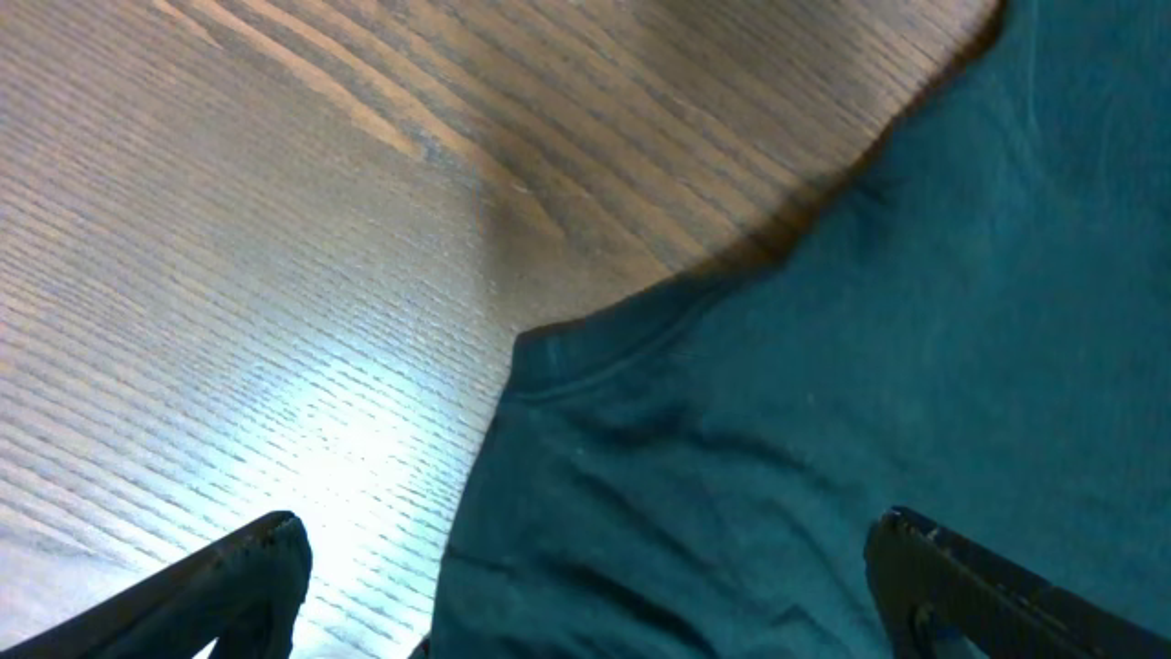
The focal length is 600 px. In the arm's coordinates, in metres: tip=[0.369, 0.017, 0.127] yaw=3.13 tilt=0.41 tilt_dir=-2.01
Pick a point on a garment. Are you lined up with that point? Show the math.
Garment: pixel (924, 372)
Going straight down, the gripper lands at: (525, 387)
Offset right in the picture ≈ 0.171 m
Offset up in the picture ≈ 0.002 m
Picture right, in the arm's axes = (cos(yaw), sin(yaw)) = (cos(3.13), sin(3.13)) = (-1.000, 0.012)
Picture up, in the arm's axes = (-sin(yaw), cos(yaw)) = (-0.012, -1.000)
Move = offset right · picture right + offset up · picture up = 0.171 · (-1.000, 0.012) + 0.002 · (-0.012, -1.000) = (-0.171, 0.000) m
Target = tip + move = (0.369, 0.017) + (-0.171, 0.000) = (0.198, 0.017) m
Length of the move = √((-0.171)² + 0.000²) = 0.171 m
Lined up (within 0.02 m)? 0.171 ≥ 0.02, so no
